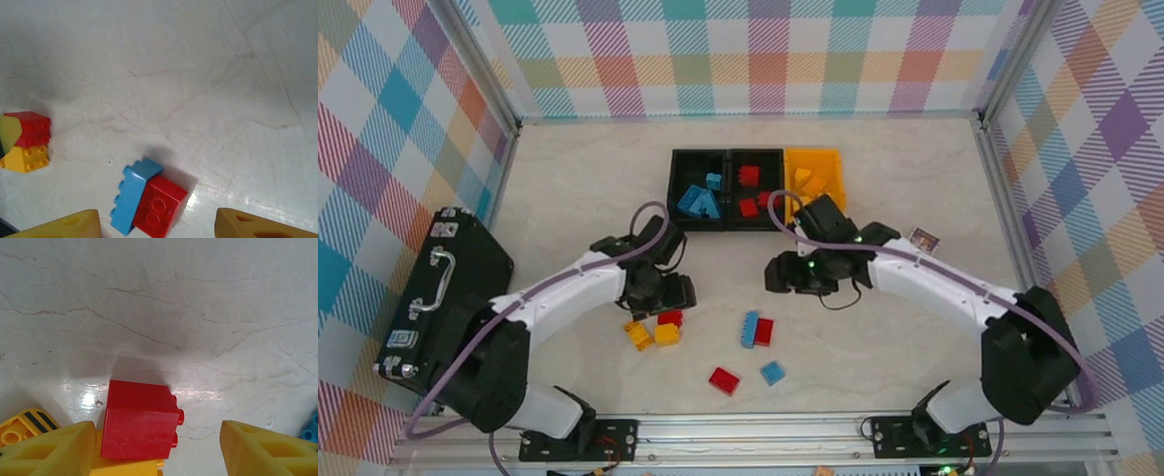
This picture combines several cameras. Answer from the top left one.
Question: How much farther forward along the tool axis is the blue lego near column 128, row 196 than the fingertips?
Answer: About 0.079 meters.

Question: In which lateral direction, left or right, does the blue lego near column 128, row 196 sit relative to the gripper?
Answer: Left.

